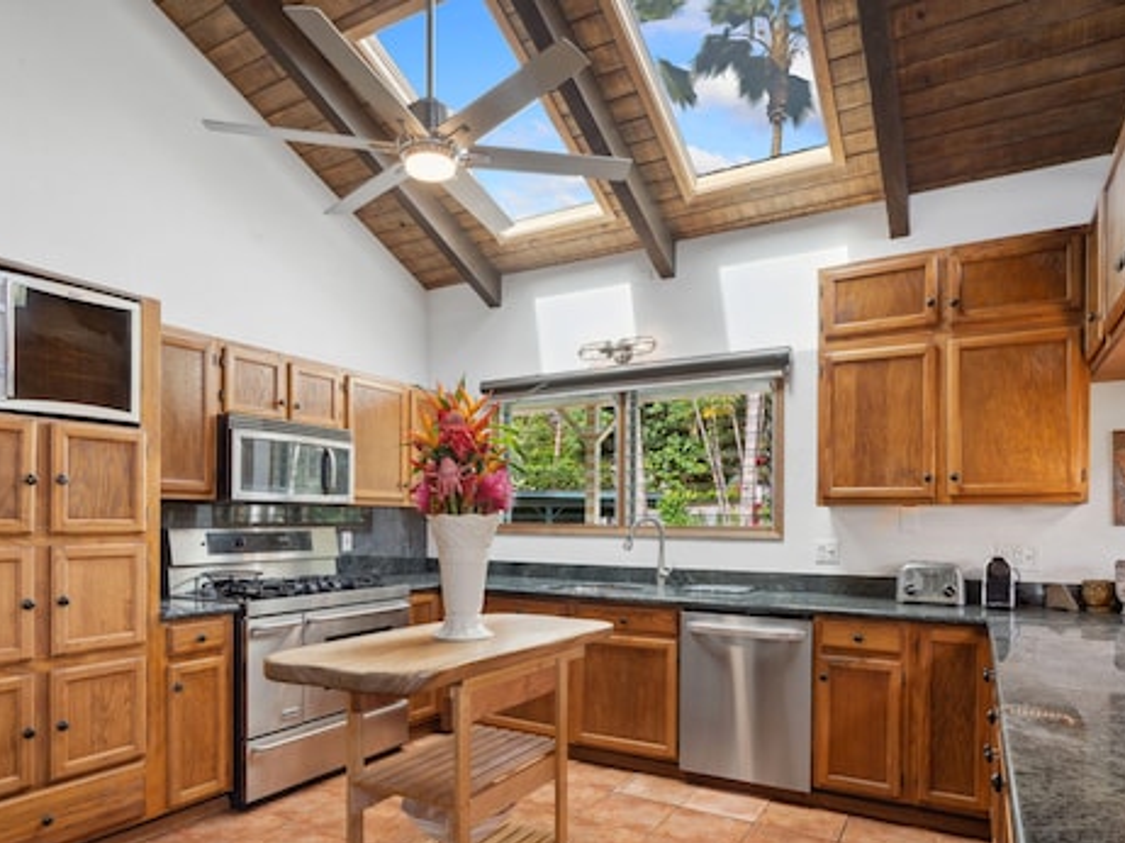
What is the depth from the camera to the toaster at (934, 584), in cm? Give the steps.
Edges: (896, 582), (964, 586)
Physical span across the view ≈ 31.8 cm
Apparent span = √((964 - 896)² + (586 - 582)²) = 68 px
Focal length ≈ 730 px
Distance from the camera = focal length · physical span / apparent span = 730 · 31.8 / 68 = 341.4 cm
